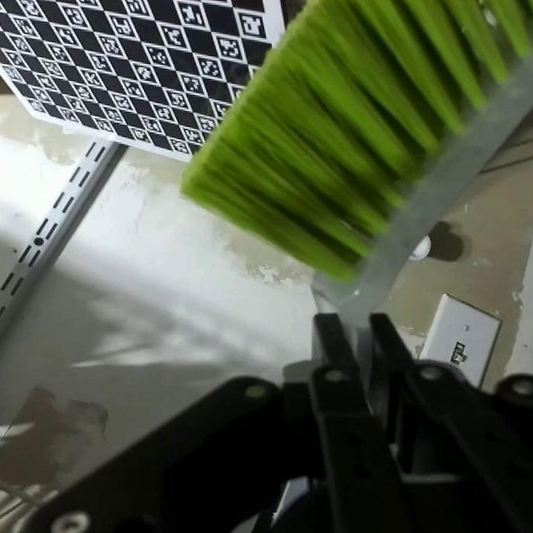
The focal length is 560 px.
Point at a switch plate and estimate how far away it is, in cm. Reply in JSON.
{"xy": [462, 333], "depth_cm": 59.9}
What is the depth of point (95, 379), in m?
0.558
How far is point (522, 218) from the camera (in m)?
0.645
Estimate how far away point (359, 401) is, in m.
0.115
